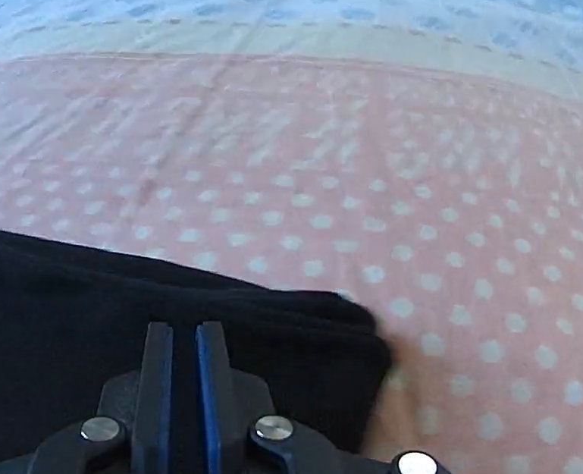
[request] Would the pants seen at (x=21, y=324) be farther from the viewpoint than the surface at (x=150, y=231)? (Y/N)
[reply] N
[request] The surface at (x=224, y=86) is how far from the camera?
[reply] 32.6 cm
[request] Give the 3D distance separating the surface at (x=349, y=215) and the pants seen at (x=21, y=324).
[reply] 15.7 cm
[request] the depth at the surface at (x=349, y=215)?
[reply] 22.6 cm
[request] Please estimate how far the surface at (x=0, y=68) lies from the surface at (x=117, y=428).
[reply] 44.1 cm
